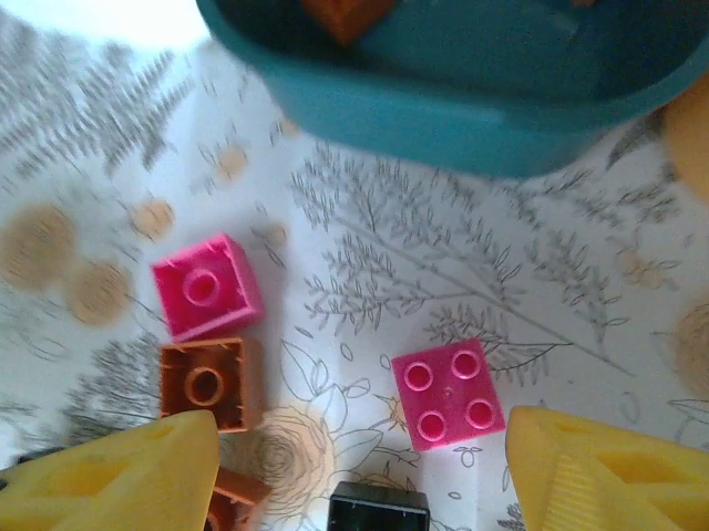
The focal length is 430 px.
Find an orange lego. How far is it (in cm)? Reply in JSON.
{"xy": [213, 375], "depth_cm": 15.5}
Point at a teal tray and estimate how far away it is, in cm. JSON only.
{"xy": [491, 87], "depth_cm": 18.7}
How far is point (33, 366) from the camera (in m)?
0.182
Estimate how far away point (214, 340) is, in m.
0.151
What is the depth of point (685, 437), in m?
0.152
